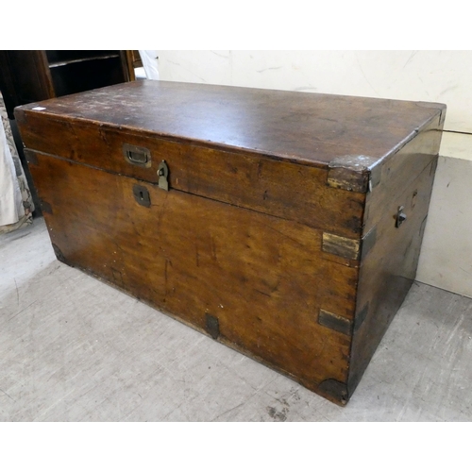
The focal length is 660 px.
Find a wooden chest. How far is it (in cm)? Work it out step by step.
Pixel: (245, 212)
Opposite edges: (26, 152), (415, 258)
Size in the image = sqrt((415 - 26)^2 + (258 - 152)^2) = 403 px
Physical size: about 98.0 cm
Distance from the camera = focal length * physical size / size in the image = 660 * 98.0 / 403 = 160.5 cm
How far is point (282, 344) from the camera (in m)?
1.624
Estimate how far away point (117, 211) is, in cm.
181.5
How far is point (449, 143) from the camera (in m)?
1.822
